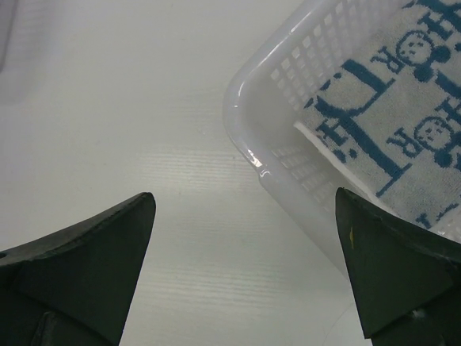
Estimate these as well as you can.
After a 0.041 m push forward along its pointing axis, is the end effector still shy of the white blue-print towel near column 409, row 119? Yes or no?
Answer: yes
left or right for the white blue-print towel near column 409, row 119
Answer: right
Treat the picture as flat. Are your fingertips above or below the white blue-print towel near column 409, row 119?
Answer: below
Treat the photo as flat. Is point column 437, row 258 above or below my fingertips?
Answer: below
